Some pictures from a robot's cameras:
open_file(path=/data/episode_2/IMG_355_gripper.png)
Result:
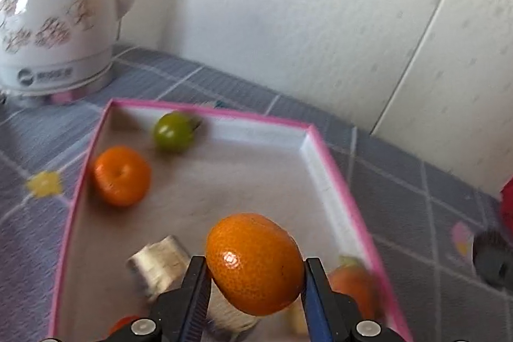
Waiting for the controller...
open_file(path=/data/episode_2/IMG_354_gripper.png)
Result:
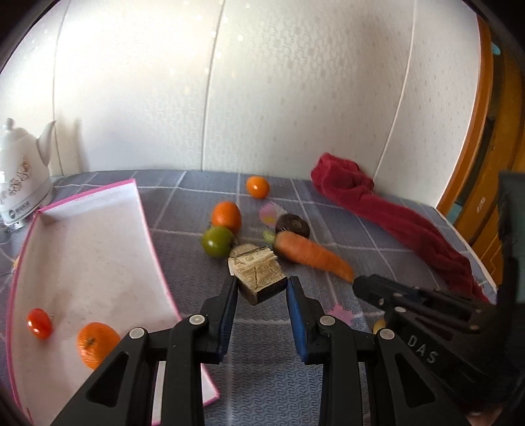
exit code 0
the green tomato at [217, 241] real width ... 32 mm
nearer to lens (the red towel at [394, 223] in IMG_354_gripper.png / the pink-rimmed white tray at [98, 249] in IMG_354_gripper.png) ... The pink-rimmed white tray
